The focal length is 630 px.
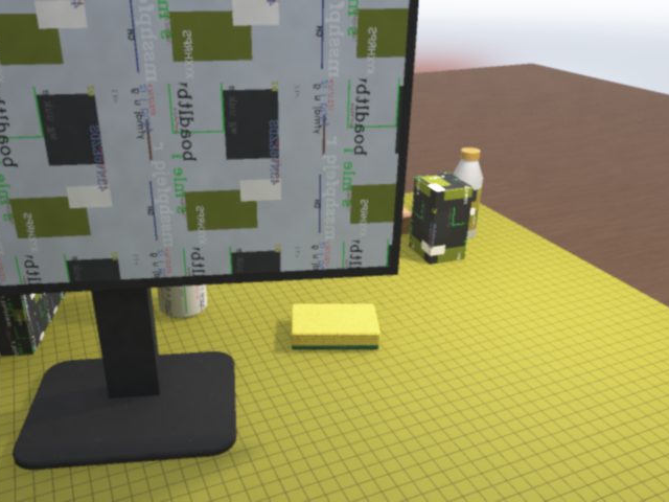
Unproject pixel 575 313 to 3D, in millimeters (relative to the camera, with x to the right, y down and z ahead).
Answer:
(328, 85, 887)

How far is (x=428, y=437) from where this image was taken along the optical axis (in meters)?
0.656

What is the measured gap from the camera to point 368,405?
27.49 inches

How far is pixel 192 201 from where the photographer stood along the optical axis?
584mm

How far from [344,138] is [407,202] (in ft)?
2.223

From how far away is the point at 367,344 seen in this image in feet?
2.587

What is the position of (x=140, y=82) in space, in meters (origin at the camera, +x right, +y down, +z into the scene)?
(-0.165, -0.144, 0.530)

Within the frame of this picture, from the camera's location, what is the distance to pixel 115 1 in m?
0.500

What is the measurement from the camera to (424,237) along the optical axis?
1.007m

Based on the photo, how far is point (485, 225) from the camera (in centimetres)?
115.2

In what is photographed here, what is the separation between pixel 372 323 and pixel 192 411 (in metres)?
0.254

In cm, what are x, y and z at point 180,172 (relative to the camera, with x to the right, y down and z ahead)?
(-14.0, -7.2, 56.9)

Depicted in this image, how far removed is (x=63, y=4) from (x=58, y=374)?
41.5 centimetres

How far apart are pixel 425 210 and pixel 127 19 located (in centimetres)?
59.0

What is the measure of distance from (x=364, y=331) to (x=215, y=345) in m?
0.187

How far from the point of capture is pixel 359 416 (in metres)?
0.681

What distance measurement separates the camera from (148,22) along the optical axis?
0.511m
